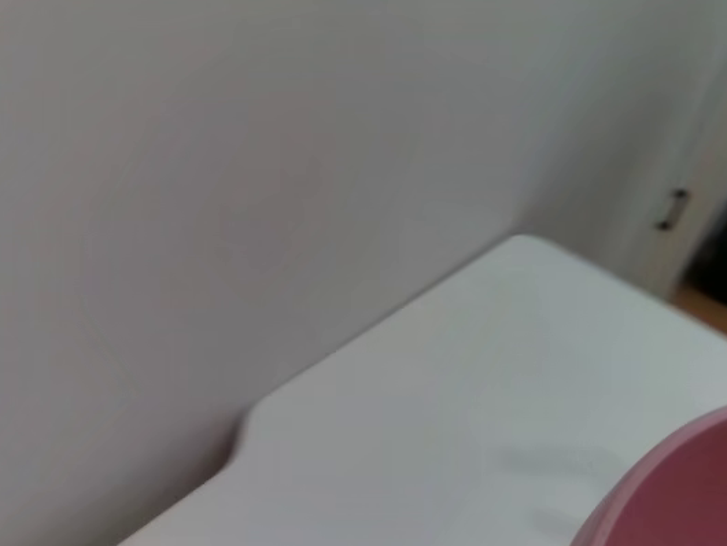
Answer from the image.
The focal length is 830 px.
Tell me how far into the scene the pale wall at (173, 163) sits, measured from the camera. 33.1 cm
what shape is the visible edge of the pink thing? Its visible edge is a smooth curve.
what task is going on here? Unclear, no task evident from this frame
How far away from the viewer does point (154, 181) sit? 32.7 cm
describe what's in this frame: A tilted, blurry view of a white flat surface against a pale wall, with part of a smooth pink object at the lower right and a dark handle in the background.
